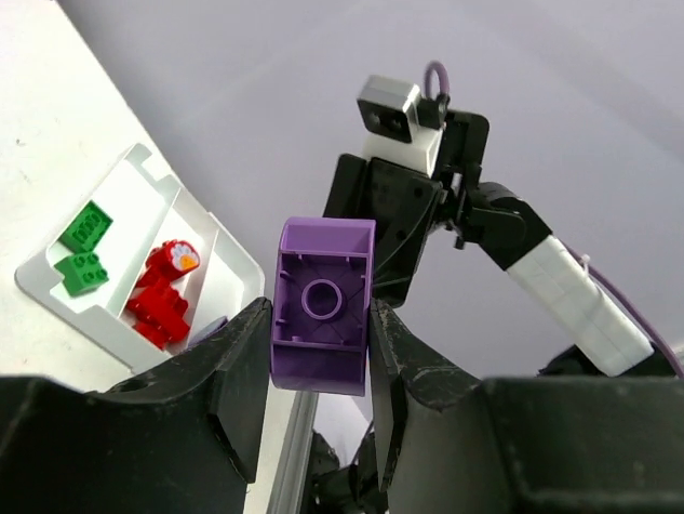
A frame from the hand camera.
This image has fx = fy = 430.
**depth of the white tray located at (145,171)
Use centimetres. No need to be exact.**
The camera is 56 centimetres from the white tray located at (145,171).

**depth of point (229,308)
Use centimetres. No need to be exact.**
The camera is 61 centimetres from point (229,308).

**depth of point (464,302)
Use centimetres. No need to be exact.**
The camera is 77 centimetres from point (464,302).

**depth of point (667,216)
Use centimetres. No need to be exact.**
The camera is 68 centimetres from point (667,216).

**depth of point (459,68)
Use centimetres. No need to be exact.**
The camera is 64 centimetres from point (459,68).

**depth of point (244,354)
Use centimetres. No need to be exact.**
The camera is 10 centimetres from point (244,354).

